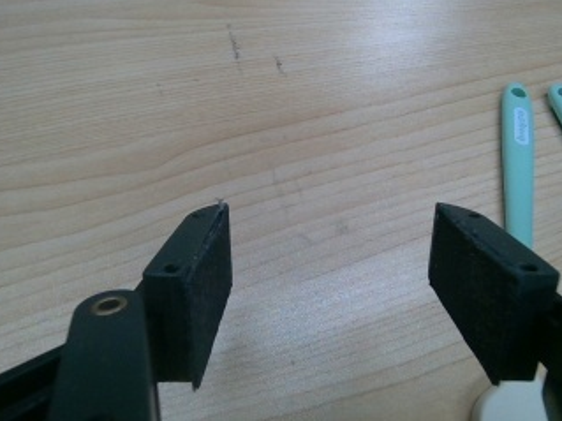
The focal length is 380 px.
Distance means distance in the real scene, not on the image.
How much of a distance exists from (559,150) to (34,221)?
24.5cm

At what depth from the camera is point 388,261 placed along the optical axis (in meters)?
0.15

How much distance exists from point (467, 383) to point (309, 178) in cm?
10.1

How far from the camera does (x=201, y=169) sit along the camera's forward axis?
174 mm

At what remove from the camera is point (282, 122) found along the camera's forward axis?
189mm

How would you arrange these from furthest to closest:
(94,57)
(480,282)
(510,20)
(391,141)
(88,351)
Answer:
(510,20), (94,57), (391,141), (480,282), (88,351)

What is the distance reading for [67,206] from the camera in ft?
0.54

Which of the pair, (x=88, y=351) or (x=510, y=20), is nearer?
(x=88, y=351)

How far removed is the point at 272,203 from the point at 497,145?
116 millimetres

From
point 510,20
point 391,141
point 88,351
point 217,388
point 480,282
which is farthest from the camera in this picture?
point 510,20

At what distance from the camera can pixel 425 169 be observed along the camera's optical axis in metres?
0.18

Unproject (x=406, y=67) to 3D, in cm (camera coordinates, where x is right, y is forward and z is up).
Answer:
(7.0, 21.0, 8.0)

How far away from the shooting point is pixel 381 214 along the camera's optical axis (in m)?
0.17

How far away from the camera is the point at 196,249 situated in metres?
0.08

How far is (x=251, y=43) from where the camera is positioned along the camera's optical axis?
216 mm

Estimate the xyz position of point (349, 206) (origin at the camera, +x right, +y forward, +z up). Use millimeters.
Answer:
(30, 167, 2)

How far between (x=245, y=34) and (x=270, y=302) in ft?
0.51

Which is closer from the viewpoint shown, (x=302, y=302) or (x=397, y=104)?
(x=302, y=302)

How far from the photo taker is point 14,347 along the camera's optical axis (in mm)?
137

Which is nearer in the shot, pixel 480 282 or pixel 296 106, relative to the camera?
pixel 480 282

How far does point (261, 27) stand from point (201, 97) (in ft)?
0.21

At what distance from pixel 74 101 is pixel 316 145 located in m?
0.12

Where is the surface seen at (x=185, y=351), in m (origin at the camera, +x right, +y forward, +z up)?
(-0.017, 0.070, -0.026)
